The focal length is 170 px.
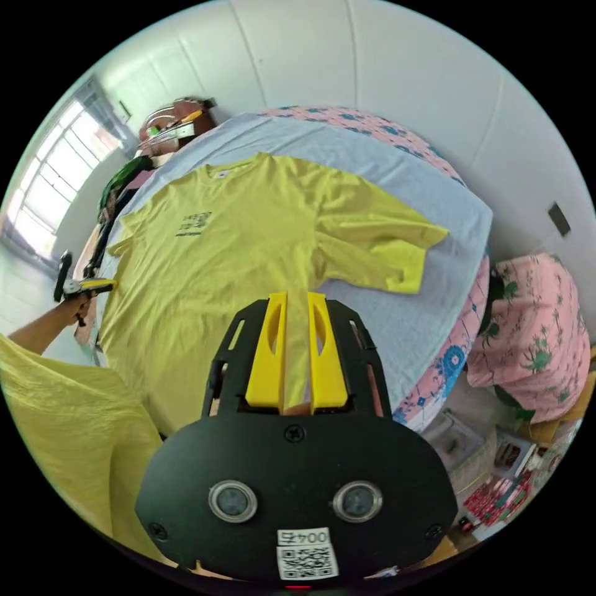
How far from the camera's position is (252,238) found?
12.85 inches

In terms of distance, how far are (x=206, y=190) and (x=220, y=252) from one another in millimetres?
270

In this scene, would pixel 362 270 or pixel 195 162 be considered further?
pixel 195 162

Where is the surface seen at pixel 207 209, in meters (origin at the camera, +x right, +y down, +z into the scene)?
(-0.242, -0.244, 0.381)

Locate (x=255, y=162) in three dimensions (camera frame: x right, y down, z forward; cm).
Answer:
(-12.9, -41.2, 40.7)

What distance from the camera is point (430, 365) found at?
0.769 ft

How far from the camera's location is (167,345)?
299mm

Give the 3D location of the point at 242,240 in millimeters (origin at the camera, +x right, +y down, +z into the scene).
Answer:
(-116, -126, 329)

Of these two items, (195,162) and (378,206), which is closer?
(378,206)

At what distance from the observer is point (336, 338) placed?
83mm

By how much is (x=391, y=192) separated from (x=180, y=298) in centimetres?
52.8

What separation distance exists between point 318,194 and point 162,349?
47.7cm

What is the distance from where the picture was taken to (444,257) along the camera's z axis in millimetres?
269

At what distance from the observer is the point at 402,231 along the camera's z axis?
276 millimetres

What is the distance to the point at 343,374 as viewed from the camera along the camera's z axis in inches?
2.68

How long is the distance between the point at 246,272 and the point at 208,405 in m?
0.27

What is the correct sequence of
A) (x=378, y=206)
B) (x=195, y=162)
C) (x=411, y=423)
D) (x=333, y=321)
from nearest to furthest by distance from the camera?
(x=333, y=321) < (x=411, y=423) < (x=378, y=206) < (x=195, y=162)

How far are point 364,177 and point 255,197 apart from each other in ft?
0.89

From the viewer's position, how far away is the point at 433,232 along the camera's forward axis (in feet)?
0.84

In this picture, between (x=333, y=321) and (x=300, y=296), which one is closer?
(x=333, y=321)

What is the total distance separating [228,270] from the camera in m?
0.32

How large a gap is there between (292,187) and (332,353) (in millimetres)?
402

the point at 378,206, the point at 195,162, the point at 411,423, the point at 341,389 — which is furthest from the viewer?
the point at 195,162
